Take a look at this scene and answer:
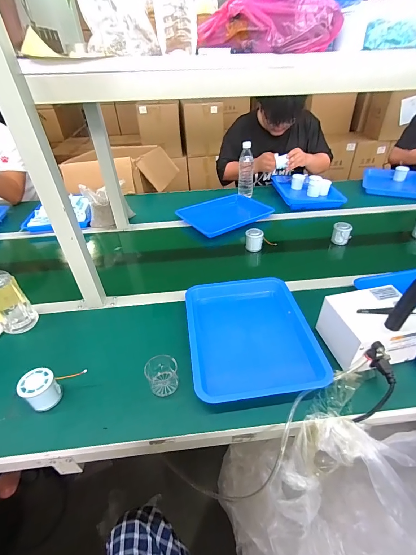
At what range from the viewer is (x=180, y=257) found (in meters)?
1.24

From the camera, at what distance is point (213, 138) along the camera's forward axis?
2592 millimetres

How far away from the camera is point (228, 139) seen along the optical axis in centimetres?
149.9

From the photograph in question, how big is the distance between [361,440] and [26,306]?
2.448ft

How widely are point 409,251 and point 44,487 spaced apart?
1496mm

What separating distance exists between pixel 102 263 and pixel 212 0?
2.833 feet

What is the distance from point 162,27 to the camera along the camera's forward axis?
1.687 feet

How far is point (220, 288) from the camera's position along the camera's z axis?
29.07 inches

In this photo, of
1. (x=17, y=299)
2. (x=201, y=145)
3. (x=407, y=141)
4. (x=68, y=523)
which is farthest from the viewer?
(x=201, y=145)

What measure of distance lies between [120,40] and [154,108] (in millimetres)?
2170

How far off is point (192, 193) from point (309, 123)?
674 mm

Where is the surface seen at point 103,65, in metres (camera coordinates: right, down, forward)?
(-0.183, -0.370, 0.521)

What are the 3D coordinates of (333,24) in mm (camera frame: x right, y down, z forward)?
(203, -407, 472)

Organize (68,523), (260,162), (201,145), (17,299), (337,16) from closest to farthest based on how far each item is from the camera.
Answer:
(337,16)
(17,299)
(68,523)
(260,162)
(201,145)

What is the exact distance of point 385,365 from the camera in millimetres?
509

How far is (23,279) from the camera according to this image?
1482mm

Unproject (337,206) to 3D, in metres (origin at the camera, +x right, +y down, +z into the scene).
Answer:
(0.541, -0.291, 1.171)

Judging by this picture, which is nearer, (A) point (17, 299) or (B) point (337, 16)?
(B) point (337, 16)

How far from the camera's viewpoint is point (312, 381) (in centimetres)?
52.0

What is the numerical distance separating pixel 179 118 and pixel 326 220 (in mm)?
1724

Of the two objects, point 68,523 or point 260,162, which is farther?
point 260,162

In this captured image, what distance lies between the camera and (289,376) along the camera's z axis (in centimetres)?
54.7

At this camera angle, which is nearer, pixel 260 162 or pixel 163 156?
pixel 260 162
